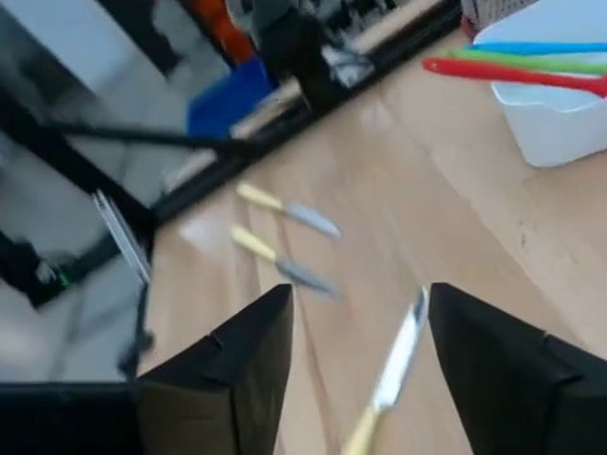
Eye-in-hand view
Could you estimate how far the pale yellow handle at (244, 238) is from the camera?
about 532 mm
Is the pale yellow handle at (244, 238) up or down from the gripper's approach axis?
down
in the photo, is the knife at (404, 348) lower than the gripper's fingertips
yes
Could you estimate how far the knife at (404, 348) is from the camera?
about 331 mm
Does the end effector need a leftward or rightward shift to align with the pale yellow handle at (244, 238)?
left
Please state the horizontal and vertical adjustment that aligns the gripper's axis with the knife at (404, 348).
57 mm to the right, then 149 mm down
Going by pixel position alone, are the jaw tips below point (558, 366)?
no
